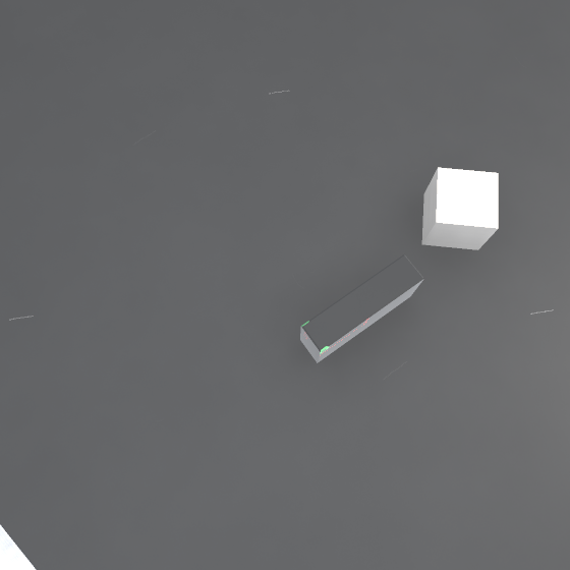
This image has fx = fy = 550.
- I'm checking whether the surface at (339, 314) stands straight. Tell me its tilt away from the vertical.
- 90°
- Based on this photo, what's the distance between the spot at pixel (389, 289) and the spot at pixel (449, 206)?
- 2.4 inches
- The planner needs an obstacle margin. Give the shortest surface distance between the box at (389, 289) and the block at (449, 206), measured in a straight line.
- 1.1 inches
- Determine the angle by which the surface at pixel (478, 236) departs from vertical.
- 0°
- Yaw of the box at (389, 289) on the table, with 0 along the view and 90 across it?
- 57°
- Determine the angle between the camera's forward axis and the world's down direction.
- 17°
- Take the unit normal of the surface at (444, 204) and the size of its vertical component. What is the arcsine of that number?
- 90°
